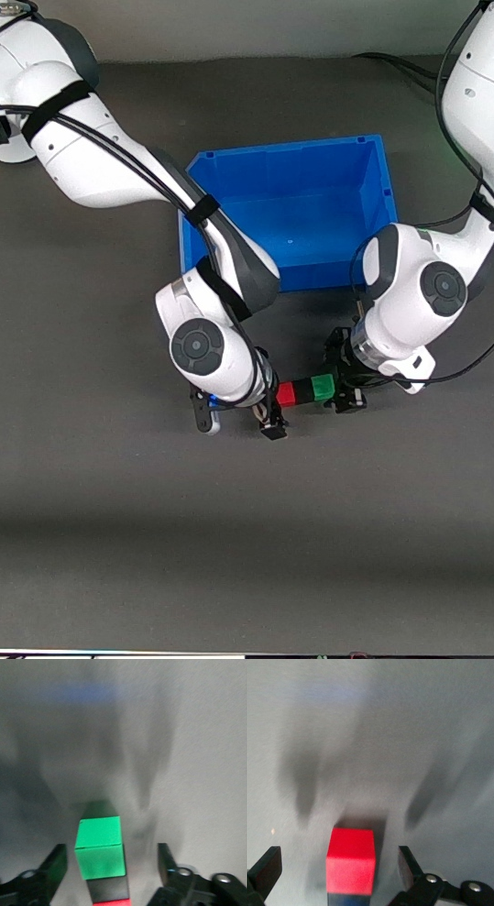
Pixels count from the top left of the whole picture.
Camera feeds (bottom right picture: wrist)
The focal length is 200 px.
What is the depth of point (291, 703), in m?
0.13
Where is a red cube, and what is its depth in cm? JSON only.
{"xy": [351, 860], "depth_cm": 13.6}
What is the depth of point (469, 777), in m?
0.15
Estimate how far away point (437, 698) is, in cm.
12.8
